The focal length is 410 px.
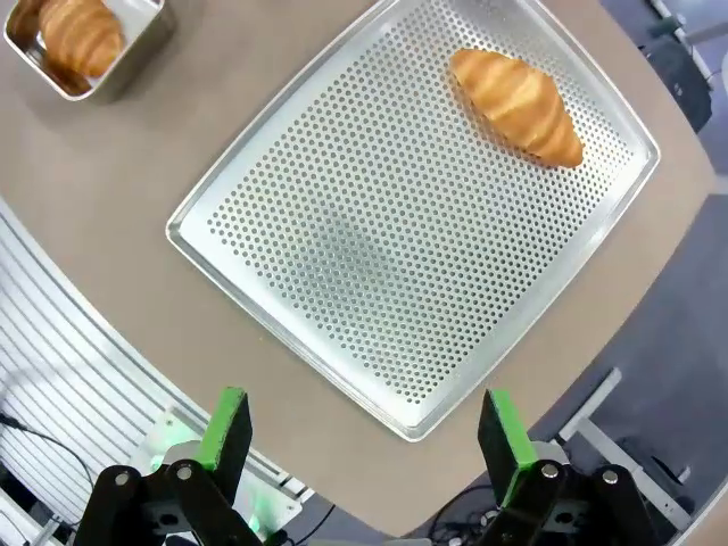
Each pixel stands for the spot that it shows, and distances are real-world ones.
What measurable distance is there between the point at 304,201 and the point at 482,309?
0.187m

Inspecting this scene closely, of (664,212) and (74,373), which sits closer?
(664,212)

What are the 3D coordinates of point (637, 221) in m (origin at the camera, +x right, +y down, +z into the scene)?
(0.291, -0.064, 0.369)

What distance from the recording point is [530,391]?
1.282 ft

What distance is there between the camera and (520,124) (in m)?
0.305

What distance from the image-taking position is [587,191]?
1.169 ft

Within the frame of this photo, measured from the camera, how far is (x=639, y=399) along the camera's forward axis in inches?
57.21

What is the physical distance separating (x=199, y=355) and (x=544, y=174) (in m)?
0.363

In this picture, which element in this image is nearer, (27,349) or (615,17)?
(27,349)

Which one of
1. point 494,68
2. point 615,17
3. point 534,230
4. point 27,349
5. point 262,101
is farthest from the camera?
point 615,17

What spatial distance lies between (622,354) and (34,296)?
1.796 metres

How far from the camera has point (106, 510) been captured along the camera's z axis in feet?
0.230

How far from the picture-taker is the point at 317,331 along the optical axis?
36.1cm

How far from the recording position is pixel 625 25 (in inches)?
46.40

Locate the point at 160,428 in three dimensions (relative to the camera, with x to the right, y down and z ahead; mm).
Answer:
(-285, 206, 503)

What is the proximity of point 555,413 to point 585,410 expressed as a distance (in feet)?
0.411

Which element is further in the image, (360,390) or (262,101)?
(360,390)

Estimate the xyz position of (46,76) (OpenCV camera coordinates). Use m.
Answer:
(-0.275, -0.176, 0.245)

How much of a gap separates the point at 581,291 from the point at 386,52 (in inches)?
11.63

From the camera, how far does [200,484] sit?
0.085 metres

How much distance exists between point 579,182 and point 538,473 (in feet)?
1.125

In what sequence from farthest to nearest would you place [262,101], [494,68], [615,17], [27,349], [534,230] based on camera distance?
[615,17] > [27,349] > [534,230] > [262,101] > [494,68]

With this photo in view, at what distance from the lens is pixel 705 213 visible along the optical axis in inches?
52.16
